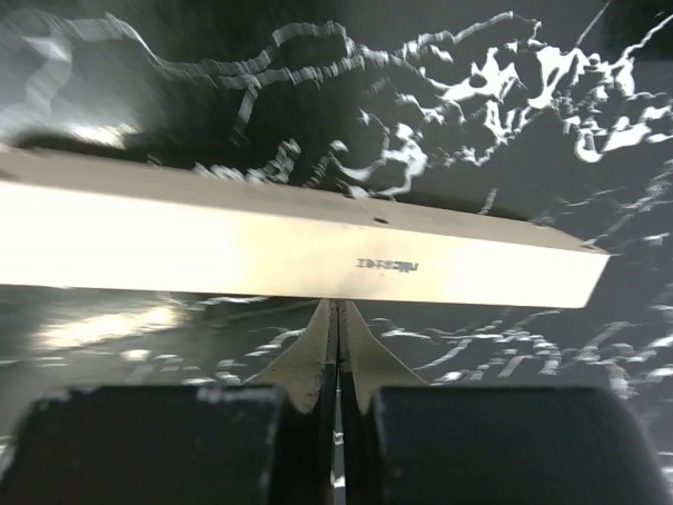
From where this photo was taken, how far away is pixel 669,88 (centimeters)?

Roughly 23.6 centimetres

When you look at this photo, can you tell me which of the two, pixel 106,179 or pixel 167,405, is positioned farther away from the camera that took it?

Pixel 106,179

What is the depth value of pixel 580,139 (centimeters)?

Roughly 22.7 centimetres

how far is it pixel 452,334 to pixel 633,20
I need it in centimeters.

Roughly 18.4 centimetres

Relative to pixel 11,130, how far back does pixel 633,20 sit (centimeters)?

Roughly 6.8 centimetres

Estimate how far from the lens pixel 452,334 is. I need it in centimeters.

Roughly 24.6 centimetres

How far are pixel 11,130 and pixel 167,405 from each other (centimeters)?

Roughly 15.4 centimetres

